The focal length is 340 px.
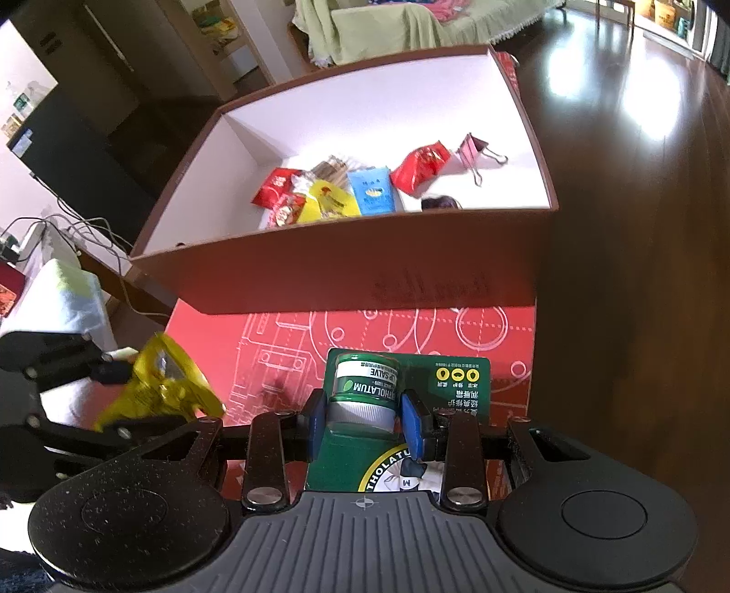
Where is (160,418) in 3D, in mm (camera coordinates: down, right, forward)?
(68, -133, 187)

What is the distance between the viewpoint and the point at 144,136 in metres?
2.591

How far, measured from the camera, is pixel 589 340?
0.826 metres

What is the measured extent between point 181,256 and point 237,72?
3.121 meters

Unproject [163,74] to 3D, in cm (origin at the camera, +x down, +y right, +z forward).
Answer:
(-239.4, -200.3, 230.8)

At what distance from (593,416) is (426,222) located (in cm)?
87.0

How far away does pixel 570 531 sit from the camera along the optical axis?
4.2 cm

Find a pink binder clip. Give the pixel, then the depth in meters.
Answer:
(475, 148), 0.297 meters

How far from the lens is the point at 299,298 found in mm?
292

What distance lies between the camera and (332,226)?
19.5 cm

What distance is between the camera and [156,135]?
2.436m

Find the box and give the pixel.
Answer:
(347,278)

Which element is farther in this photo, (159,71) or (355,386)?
(159,71)

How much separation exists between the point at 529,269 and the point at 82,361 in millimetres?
316

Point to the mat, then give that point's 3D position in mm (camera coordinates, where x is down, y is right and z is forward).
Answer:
(283,338), at (22, -76, 316)

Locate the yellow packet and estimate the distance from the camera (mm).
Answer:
(155, 388), 205 mm

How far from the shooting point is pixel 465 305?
26.9cm

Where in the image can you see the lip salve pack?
(411, 383)

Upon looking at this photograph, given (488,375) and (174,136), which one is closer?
(488,375)

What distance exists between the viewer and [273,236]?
0.690ft

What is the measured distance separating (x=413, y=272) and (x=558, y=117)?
1627 mm

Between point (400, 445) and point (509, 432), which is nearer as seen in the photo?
point (509, 432)
